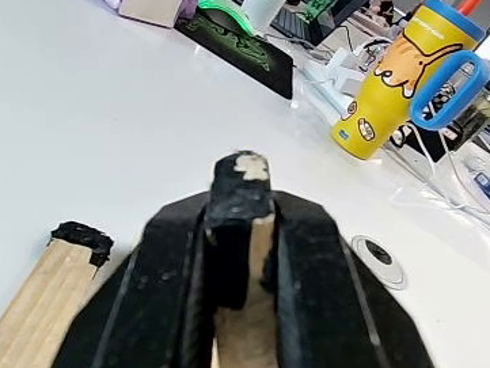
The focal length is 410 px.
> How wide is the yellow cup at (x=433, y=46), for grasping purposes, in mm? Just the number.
115
